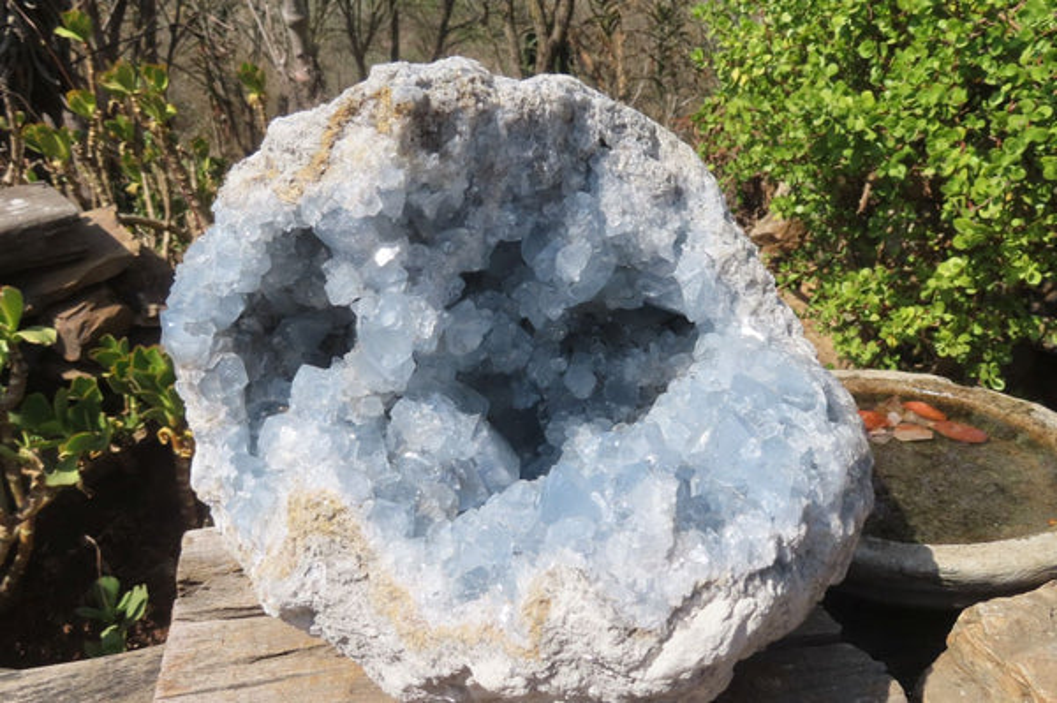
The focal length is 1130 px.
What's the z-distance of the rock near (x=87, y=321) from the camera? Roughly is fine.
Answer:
Along the camera's viewing axis, the rock near (x=87, y=321) is 168 centimeters out.
